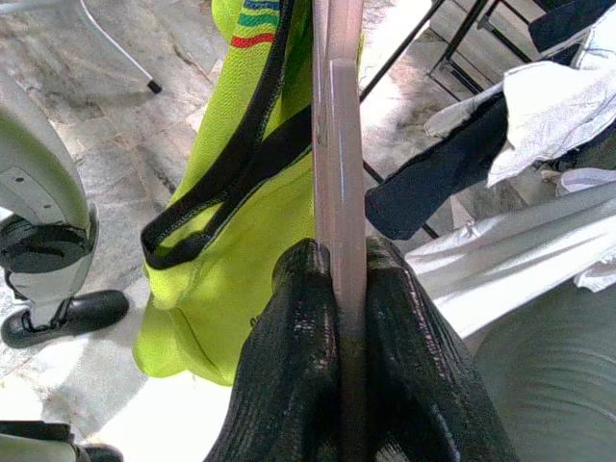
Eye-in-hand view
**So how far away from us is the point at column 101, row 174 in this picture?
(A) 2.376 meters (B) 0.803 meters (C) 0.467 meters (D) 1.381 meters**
(B) 0.803 meters

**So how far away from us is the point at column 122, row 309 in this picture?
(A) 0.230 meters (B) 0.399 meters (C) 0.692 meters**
(C) 0.692 meters

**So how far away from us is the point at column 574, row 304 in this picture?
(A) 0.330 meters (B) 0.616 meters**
(B) 0.616 meters

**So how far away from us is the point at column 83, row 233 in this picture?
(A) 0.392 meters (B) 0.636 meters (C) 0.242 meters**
(A) 0.392 meters

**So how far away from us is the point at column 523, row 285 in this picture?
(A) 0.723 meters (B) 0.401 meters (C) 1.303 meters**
(B) 0.401 meters

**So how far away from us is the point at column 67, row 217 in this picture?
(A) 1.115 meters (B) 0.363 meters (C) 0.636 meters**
(B) 0.363 meters

